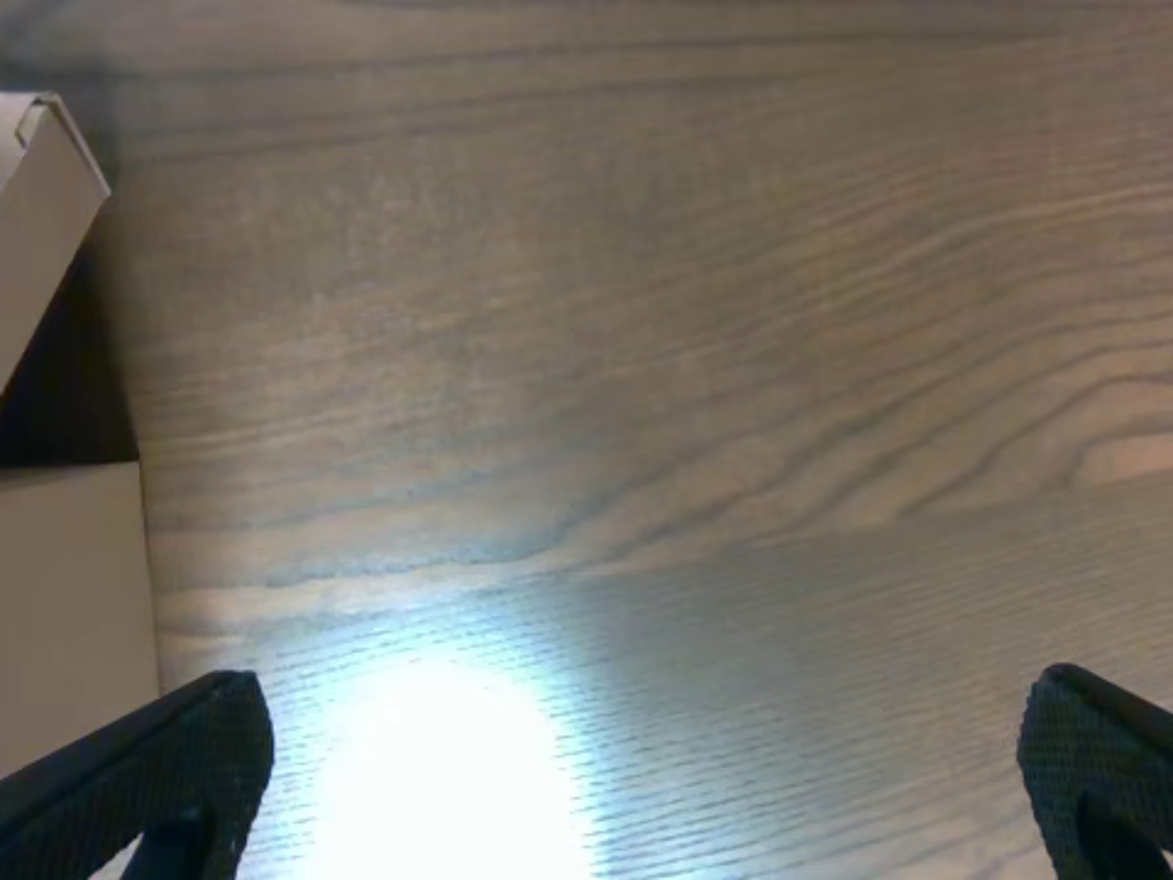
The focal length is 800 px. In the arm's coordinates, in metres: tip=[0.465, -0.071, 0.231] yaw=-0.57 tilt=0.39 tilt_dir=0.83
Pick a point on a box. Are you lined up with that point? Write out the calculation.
Box: pixel (30, 524)
Where the gripper would land: (602, 492)
Error right in the picture: about -0.185 m
Error up in the picture: about -0.002 m
Picture right, in the arm's axes = (cos(yaw), sin(yaw)) = (cos(-0.57), sin(-0.57)) = (0.842, -0.540)
Picture up, in the arm's axes = (-sin(yaw), cos(yaw)) = (0.540, 0.842)
Move = error right * picture right + error up * picture up = -0.185 * (0.842, -0.540) + (-0.002) * (0.540, 0.842) = (-0.157, 0.098) m
New position = tip + move = (0.465, -0.071) + (-0.157, 0.098) = (0.308, 0.027) m
Length of the move = sqrt((-0.157)^2 + 0.098^2) = 0.185 m
Lined up (within 0.02 m)? 0.185 >= 0.02, so no
